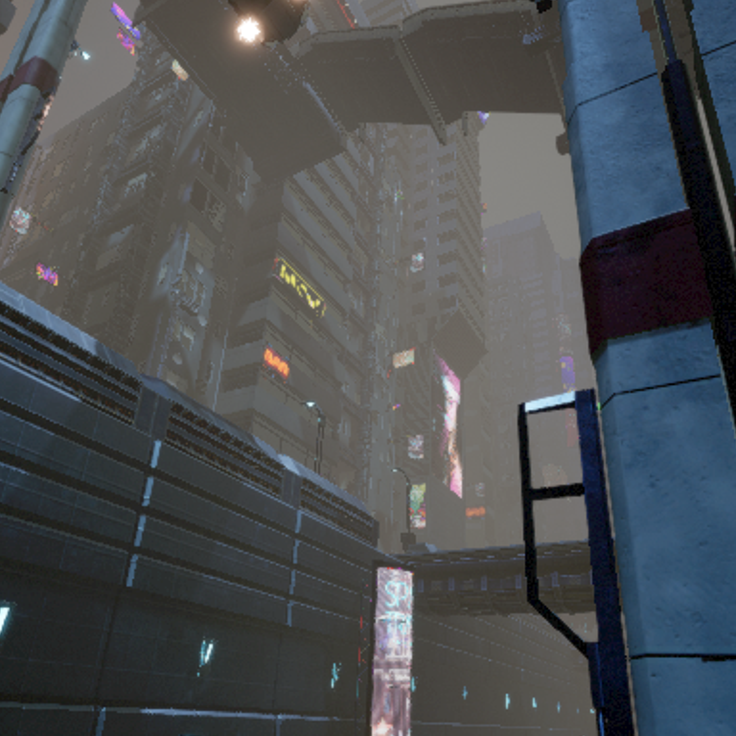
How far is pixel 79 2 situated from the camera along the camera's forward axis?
65.1ft

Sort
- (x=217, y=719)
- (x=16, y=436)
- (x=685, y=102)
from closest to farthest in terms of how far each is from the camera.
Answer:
(x=685, y=102) → (x=16, y=436) → (x=217, y=719)

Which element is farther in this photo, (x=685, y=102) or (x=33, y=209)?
(x=33, y=209)

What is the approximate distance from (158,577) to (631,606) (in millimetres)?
11936

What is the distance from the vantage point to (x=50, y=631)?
11.3 metres

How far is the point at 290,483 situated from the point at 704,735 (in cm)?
1679

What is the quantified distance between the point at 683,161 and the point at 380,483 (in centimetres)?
4696

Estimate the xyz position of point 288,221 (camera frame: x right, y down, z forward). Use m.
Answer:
(-5.37, -9.49, 42.28)

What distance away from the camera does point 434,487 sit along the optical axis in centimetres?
5792

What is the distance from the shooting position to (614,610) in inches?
178

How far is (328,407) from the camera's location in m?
41.0

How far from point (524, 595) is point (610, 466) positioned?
19.2 m

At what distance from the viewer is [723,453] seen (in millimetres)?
4429

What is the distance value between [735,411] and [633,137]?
2.82 metres

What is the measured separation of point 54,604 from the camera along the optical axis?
1152 centimetres

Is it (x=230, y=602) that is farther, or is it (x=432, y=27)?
(x=432, y=27)

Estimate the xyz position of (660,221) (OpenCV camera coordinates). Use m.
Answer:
(2.54, -1.23, 5.59)

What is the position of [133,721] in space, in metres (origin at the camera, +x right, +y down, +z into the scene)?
(-4.99, 7.52, 12.09)

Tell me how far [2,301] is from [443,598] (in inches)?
727

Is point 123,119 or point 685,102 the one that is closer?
point 685,102

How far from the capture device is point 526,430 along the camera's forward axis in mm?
5648

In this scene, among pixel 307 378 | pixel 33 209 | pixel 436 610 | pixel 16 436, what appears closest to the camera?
pixel 16 436

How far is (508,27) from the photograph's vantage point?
2832cm
